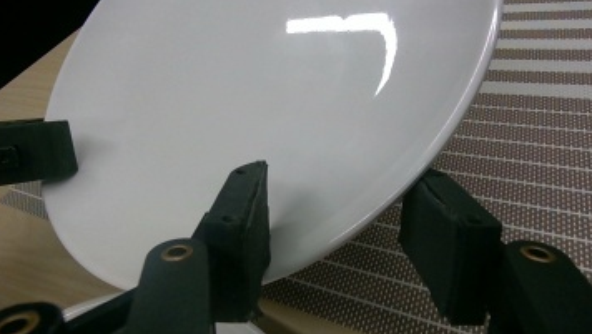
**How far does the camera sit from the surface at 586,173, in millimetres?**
162 millimetres

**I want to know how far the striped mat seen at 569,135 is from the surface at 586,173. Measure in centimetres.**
2.4 centimetres

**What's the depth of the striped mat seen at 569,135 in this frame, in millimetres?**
177 millimetres

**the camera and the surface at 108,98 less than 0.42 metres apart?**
yes

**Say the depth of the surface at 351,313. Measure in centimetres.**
15.2 centimetres

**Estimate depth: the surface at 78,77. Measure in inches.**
7.5 inches

